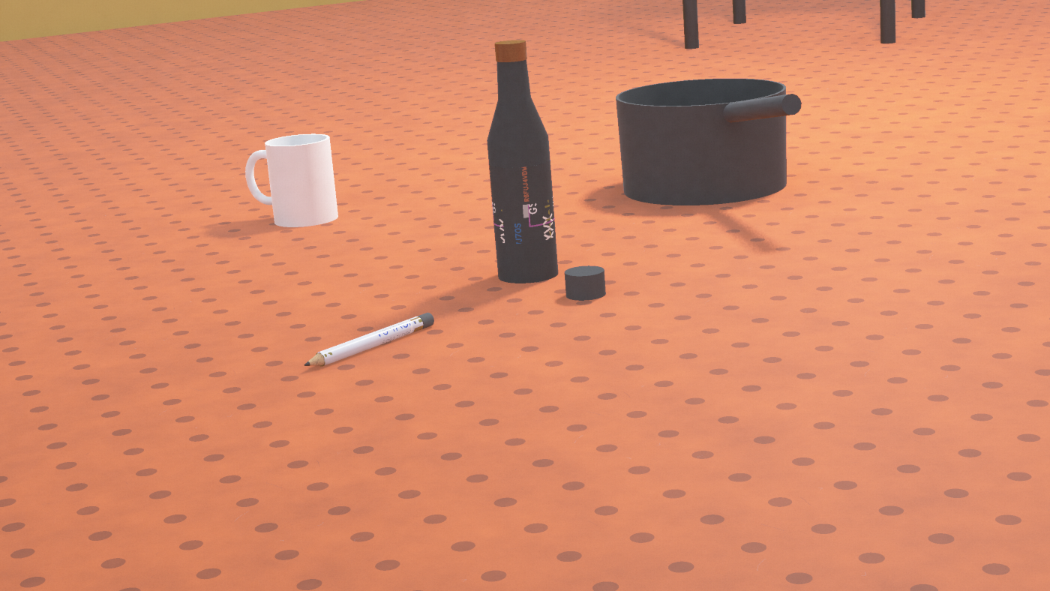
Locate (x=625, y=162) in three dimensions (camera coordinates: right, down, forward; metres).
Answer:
(0.118, -0.157, 1.919)

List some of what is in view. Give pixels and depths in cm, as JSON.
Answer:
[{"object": "mug", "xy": [297, 180], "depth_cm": 189.6}, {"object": "bottle", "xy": [520, 175], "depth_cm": 156.2}]

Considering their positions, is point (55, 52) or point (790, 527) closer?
point (790, 527)

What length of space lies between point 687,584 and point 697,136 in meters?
0.975

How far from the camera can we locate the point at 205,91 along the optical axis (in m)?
3.126

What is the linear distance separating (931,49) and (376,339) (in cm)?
179.3

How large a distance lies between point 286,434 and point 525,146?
450 millimetres

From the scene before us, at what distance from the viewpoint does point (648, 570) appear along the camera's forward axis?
3.127ft

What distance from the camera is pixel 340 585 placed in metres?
0.965

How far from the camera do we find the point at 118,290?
1.685 m

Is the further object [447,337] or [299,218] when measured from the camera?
[299,218]

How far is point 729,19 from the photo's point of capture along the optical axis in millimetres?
3620

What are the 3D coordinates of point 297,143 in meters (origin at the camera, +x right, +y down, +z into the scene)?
(-0.273, -0.182, 1.957)

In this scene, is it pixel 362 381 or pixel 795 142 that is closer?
pixel 362 381

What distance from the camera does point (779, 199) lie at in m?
1.861

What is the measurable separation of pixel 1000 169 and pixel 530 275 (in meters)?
0.663

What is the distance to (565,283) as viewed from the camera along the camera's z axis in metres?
1.527

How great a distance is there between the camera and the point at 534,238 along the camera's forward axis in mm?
1580
